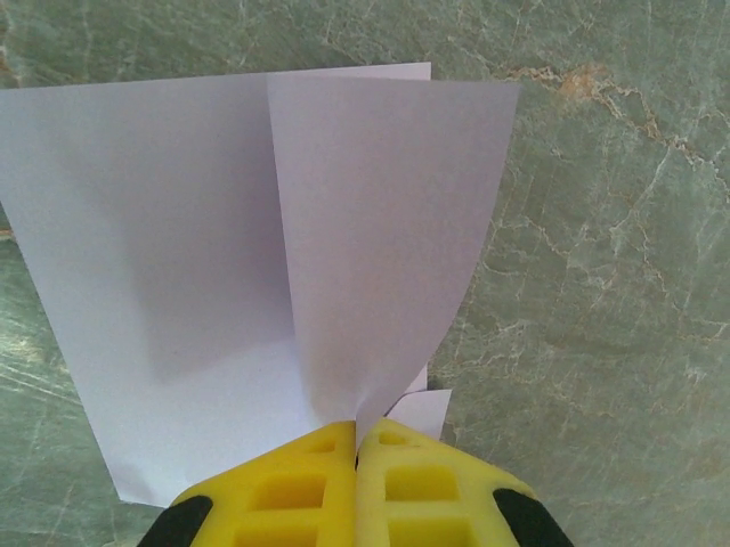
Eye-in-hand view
| distance from camera to the surface at x=209, y=40 | 92 mm. |
| farther-by the surface at x=521, y=209 vs the surface at x=218, y=334 | 34 mm. |
| viewer distance to the surface at x=672, y=24 | 151 mm. |
| the surface at x=178, y=24 vs the surface at x=598, y=138 nearer | The surface at x=178, y=24. |
